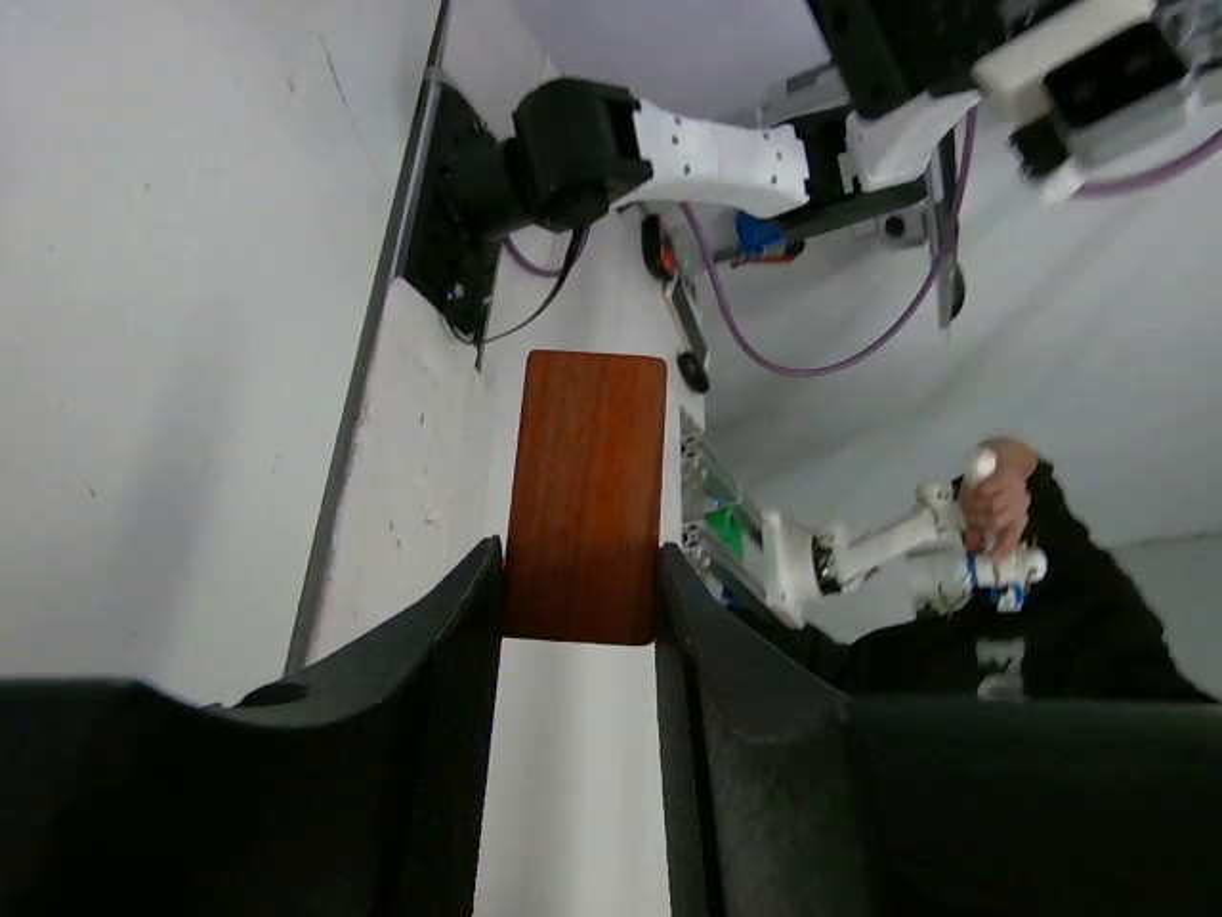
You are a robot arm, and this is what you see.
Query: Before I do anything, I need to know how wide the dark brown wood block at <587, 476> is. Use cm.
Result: About 3 cm.
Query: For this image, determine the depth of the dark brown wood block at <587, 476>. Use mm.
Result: About 148 mm.
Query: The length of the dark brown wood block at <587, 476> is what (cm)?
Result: About 6 cm.
